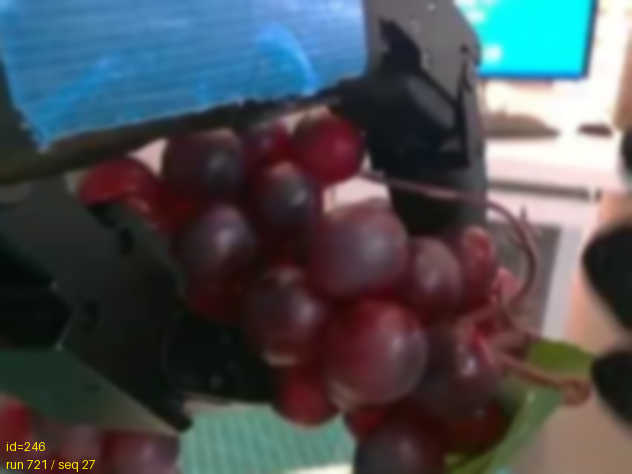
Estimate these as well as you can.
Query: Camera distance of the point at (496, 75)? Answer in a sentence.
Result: The point at (496, 75) sits about 121 cm away.
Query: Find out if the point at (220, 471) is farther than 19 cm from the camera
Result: yep
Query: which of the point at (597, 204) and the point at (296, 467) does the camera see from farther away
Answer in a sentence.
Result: The point at (597, 204), it's more distant.
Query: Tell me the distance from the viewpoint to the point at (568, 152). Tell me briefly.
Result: 120 cm from the camera.
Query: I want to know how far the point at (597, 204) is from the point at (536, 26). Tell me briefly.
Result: About 37 cm apart.
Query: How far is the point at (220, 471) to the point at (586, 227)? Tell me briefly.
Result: Roughly 98 cm in a straight line.
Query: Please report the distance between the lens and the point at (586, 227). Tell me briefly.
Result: 117 cm.
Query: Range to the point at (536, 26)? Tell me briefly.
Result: 114 cm, roughly.
